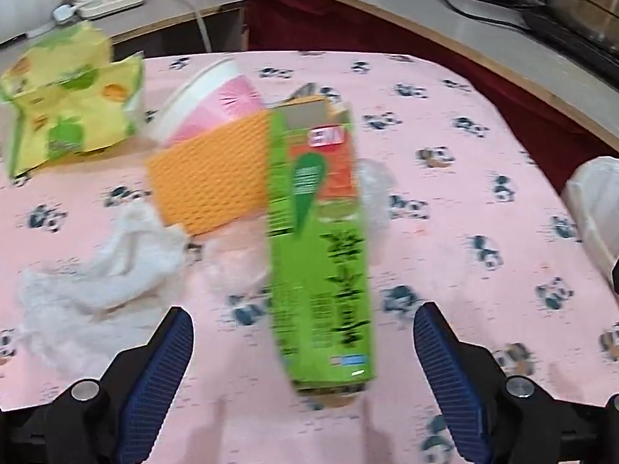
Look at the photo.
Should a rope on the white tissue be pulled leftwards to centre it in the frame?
no

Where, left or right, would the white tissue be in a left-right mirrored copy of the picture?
right

